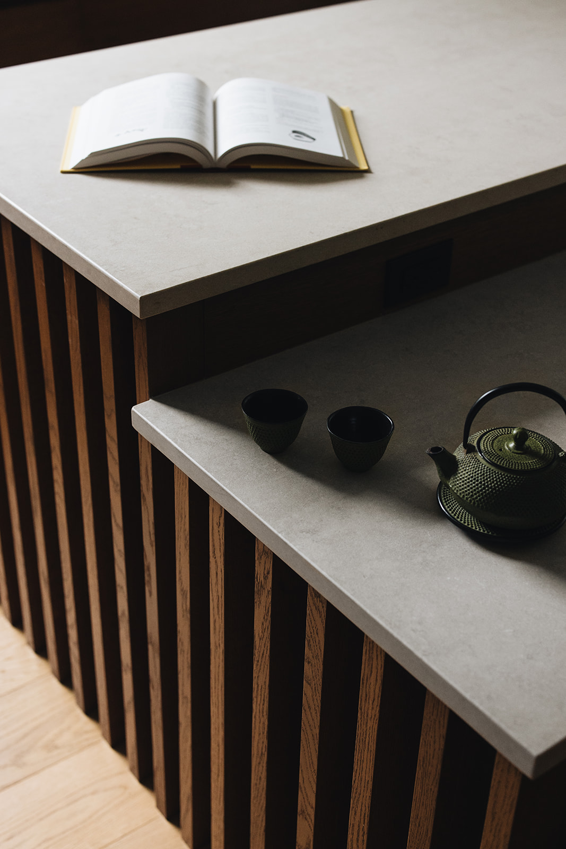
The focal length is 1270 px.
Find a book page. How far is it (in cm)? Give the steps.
Position in the image: (145, 115)
Edges: (77, 129), (211, 102)
Span in pixels = √((211 − 77)² + (129 − 102)²) = 137 px
Physical span ≈ 17.5 cm
Distance = focal length × physical span ÷ span in pixels = 1270 × 17.5 ÷ 137 = 162.2 cm
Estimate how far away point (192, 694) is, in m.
1.578
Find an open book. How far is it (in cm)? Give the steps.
Position in the image: (211, 127)
Edges: (71, 127), (356, 131)
Span in pixels = √((356 − 71)² + (131 − 127)²) = 285 px
Physical span ≈ 36.3 cm
Distance = focal length × physical span ÷ span in pixels = 1270 × 36.3 ÷ 285 = 161.8 cm
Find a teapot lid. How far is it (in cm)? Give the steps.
Position in the image: (516, 449)
Edges: (476, 443), (555, 455)
Span in pixels = √((555 − 476)² + (455 − 443)²) = 80 px
Physical span ≈ 7.8 cm
Distance = focal length × physical span ÷ span in pixels = 1270 × 7.8 ÷ 80 = 123.8 cm
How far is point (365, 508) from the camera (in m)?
1.277
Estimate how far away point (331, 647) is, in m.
1.292
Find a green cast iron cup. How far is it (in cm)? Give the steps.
Position in the image: (359, 435)
Edges: (356, 407), (362, 471)
Span in pixels = √((362 − 356)² + (471 − 407)²) = 64 px
Physical span ≈ 6.8 cm
Distance = focal length × physical span ÷ span in pixels = 1270 × 6.8 ÷ 64 = 134.9 cm
